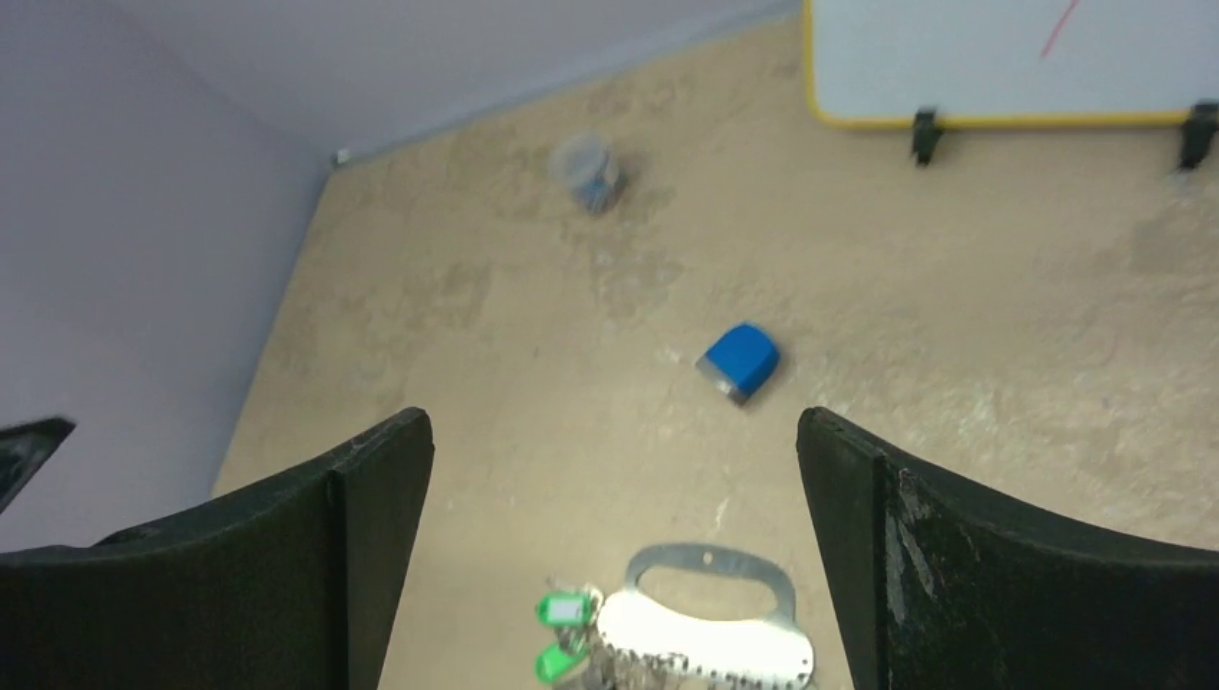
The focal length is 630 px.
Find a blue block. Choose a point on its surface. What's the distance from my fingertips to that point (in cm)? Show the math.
Where the fingertips would meet: pixel (614, 419), depth ≈ 15.0 cm
Blue block: pixel (738, 362), depth ≈ 44.8 cm
Ahead = object depth − fingertip depth = 44.8 − 15.0 = 29.8 cm
Right of the fingertips ≈ 8.5 cm
Down from the fingertips ≈ -1.0 cm
Total distance = √(ahead² + right² + down²) = √(29.8² + 8.5² + (-1.0)²) = 31.0 cm
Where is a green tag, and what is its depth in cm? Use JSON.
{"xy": [565, 607], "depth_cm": 46.2}
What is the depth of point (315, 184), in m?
0.963
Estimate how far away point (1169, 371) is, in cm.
33.8
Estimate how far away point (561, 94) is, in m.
0.713
